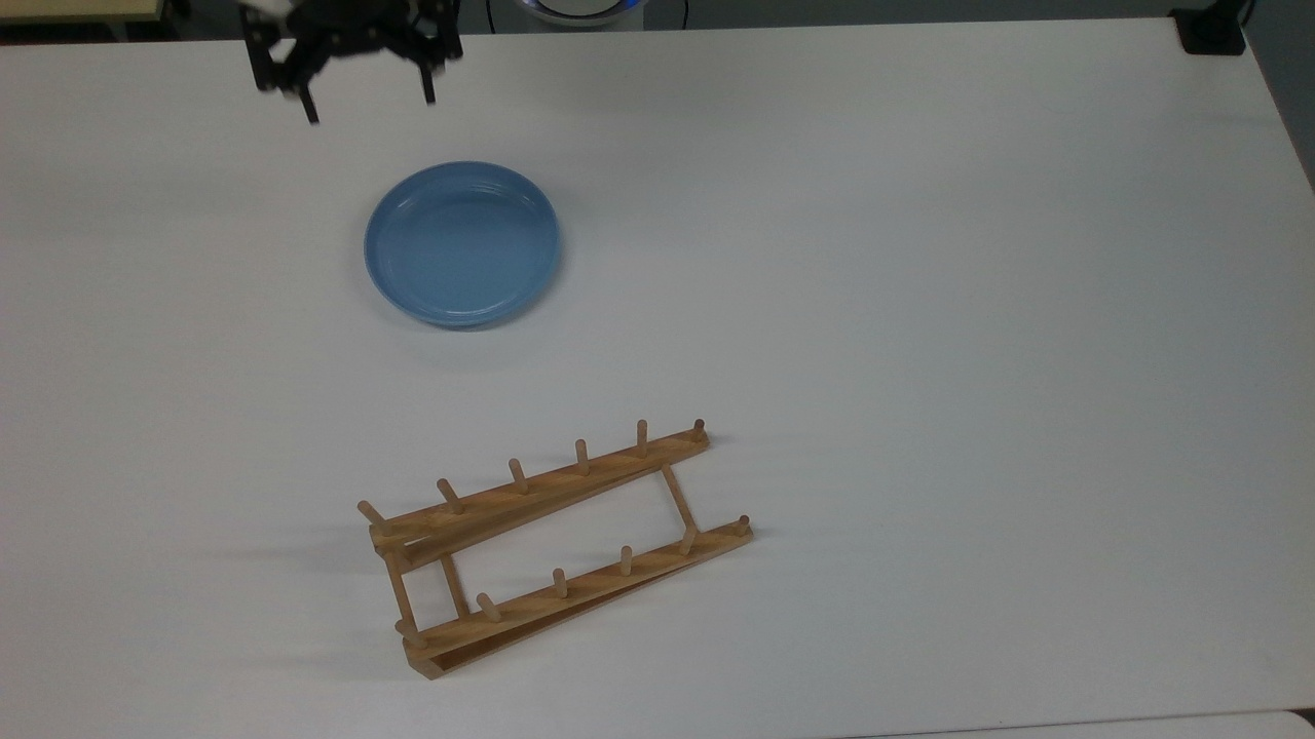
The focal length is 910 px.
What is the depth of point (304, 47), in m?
0.669
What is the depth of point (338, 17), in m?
0.605
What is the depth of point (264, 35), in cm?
62.9
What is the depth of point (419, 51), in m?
0.684
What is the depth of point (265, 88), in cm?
67.0
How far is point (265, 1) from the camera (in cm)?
52.7
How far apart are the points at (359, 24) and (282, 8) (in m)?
0.085
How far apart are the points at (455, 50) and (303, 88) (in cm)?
11.6
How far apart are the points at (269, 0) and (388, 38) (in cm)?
13.7
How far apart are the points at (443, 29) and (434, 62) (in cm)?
3.3
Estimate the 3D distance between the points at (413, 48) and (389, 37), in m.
0.024
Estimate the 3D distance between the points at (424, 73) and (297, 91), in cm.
9.5
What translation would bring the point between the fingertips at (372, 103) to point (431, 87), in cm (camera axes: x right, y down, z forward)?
5.0, -0.9, -0.9
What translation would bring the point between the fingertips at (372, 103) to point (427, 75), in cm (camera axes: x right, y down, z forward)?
5.0, -1.5, -2.2
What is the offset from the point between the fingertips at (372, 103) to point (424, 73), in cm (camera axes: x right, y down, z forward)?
4.9, -1.5, -2.6
